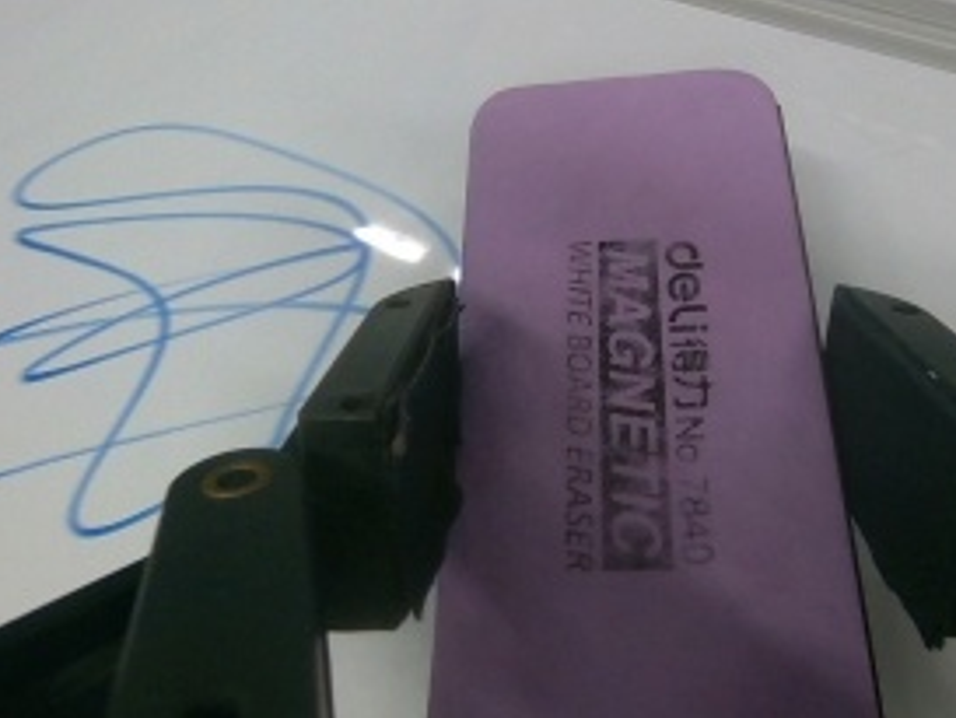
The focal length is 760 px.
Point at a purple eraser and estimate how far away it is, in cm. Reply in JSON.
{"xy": [653, 593], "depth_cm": 7.6}
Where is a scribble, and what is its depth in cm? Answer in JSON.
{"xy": [218, 229], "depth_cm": 15.8}
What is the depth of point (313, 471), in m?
0.067
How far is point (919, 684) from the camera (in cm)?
10.6
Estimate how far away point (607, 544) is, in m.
0.079
